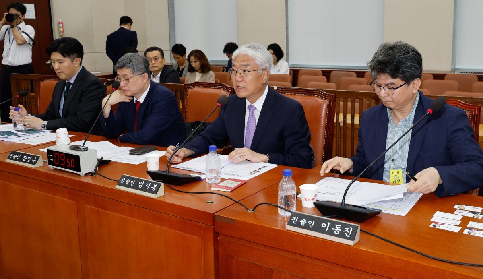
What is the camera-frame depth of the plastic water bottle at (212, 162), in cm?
190.4
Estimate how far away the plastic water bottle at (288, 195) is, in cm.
150.4
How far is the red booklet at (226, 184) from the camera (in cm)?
175.6
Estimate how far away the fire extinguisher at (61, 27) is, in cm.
776.2
